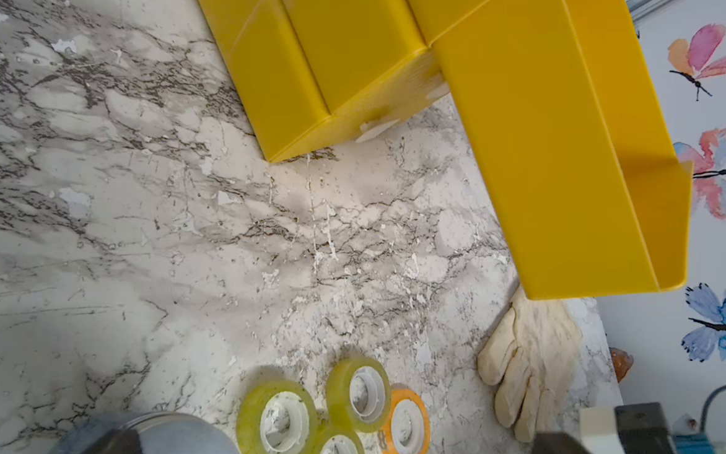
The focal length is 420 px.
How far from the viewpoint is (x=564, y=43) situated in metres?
0.176

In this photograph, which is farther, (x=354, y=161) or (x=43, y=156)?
(x=354, y=161)

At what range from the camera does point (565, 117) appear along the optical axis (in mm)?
185

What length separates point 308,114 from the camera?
0.259 meters

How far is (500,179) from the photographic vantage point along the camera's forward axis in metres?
0.212

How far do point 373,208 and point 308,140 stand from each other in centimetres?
11.5

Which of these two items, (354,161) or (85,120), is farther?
(354,161)

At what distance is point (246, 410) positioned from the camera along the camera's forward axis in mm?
244

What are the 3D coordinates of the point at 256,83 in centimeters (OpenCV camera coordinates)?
(-7.4, -9.3, 28.1)

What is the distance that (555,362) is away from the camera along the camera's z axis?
1.754ft

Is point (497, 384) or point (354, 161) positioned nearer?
point (354, 161)

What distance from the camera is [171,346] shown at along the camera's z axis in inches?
9.06

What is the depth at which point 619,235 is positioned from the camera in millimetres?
189

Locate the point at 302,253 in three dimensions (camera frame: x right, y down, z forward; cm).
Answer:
(-4.6, 1.8, 31.2)

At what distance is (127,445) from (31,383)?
14.0 cm

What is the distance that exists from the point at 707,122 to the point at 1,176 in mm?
908

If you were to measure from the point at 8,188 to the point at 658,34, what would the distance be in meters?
0.958

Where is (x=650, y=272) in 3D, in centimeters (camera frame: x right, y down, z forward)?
(12.1, 1.8, 18.7)

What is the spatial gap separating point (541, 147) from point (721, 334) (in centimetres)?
68.4

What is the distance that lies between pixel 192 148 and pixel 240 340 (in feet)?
0.399

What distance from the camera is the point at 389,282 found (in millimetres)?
371

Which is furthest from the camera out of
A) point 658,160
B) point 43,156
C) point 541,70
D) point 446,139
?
point 446,139

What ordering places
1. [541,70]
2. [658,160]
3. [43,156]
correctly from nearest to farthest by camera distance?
[541,70], [43,156], [658,160]
